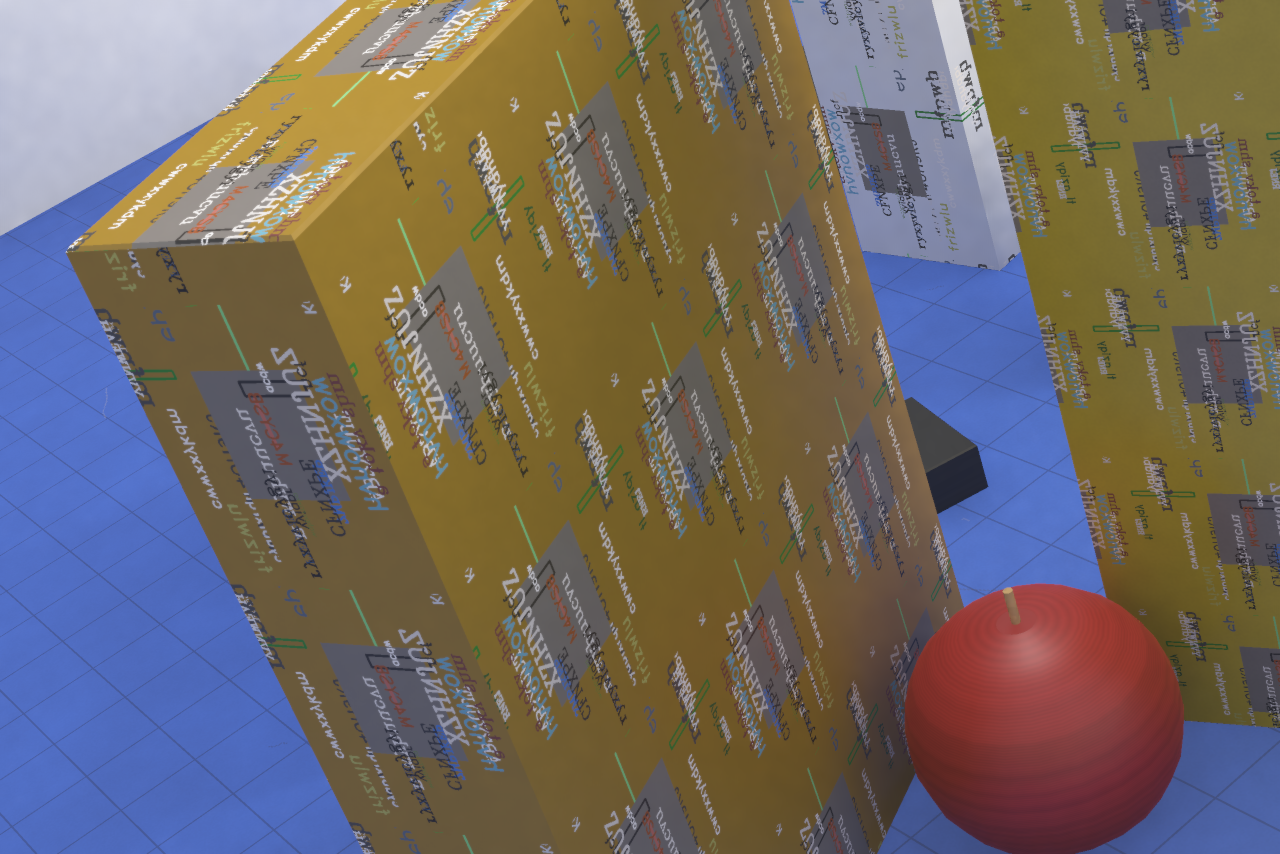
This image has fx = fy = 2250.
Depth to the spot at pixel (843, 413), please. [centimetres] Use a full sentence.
Looking through the camera, the spot at pixel (843, 413) is about 59.4 cm away.
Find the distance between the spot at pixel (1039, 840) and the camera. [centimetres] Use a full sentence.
Seen from the camera, the spot at pixel (1039, 840) lies at a depth of 56.7 cm.
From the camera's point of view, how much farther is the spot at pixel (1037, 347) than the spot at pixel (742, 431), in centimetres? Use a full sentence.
Taking the spot at pixel (742, 431) as the reference, the spot at pixel (1037, 347) is farther away by 25.8 cm.
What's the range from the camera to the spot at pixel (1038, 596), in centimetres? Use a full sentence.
The range from the camera to the spot at pixel (1038, 596) is 58.1 cm.
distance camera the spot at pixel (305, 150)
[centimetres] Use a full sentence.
Measured from the camera, the spot at pixel (305, 150) is 43.2 cm away.
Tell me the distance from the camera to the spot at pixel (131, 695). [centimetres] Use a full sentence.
The camera sees the spot at pixel (131, 695) at a depth of 79.3 cm.
